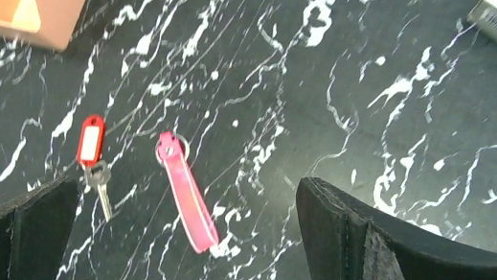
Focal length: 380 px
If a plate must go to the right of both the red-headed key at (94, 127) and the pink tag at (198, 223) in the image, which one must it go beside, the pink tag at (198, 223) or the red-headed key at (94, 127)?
the pink tag

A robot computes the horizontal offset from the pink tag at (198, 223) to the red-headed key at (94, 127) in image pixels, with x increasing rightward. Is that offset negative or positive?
negative

